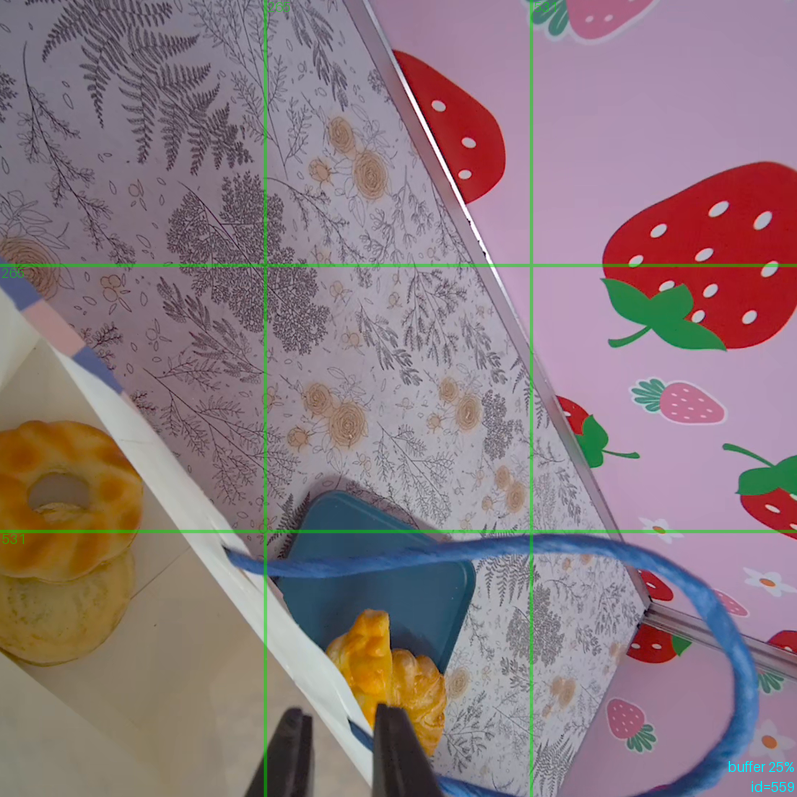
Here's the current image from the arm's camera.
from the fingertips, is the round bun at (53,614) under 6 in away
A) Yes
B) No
B
